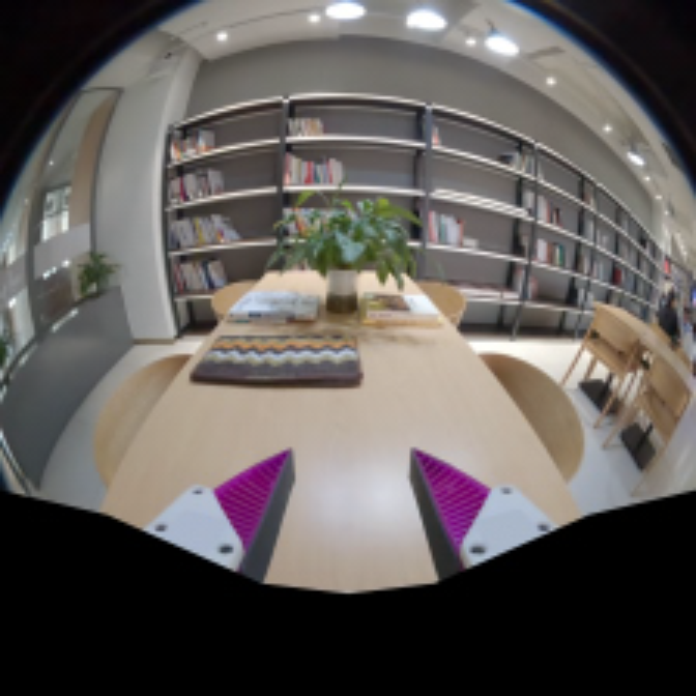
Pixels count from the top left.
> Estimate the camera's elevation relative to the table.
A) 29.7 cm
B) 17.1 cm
A
